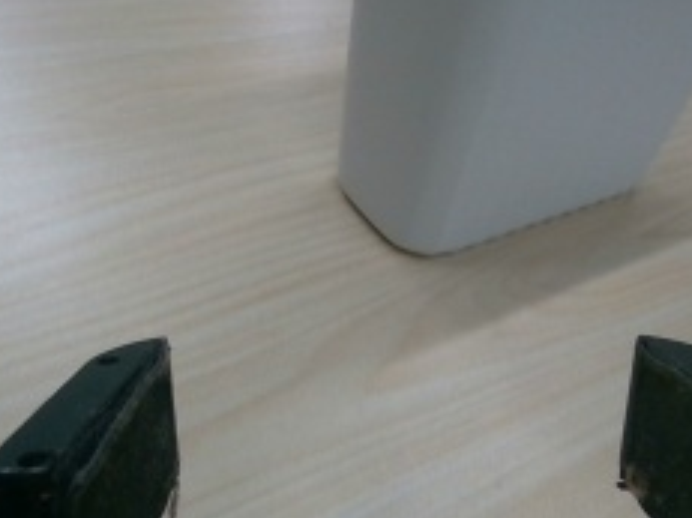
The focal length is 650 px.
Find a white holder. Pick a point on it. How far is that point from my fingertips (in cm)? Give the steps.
Where the fingertips would meet: at (406, 372), depth ≈ 11.4 cm
White holder: at (534, 97), depth ≈ 21.6 cm
Forward = object depth - fingertip depth = 21.6 - 11.4 = 10.2 cm
Right of the fingertips ≈ 5.2 cm
Down from the fingertips ≈ -8.5 cm
Straight-line distance = sqrt(forward^2 + right^2 + down^2) = sqrt(10.2^2 + 5.2^2 + (-8.5)^2) = 14.3 cm
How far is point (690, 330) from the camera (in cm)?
25.1
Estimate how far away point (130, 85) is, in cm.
31.6
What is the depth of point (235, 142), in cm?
29.6
